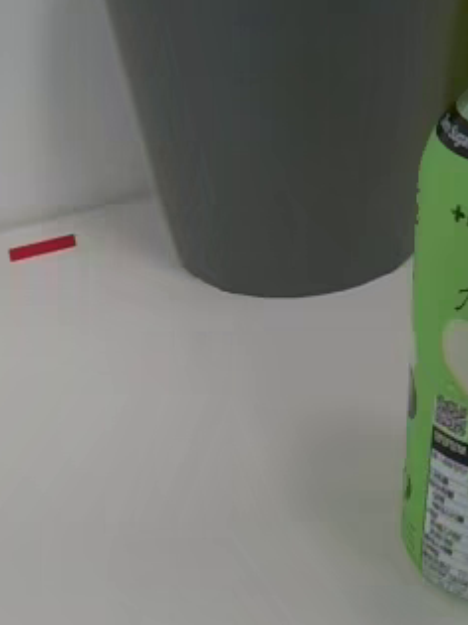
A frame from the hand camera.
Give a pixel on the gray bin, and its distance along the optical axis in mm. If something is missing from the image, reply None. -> (292,26), 352 millimetres
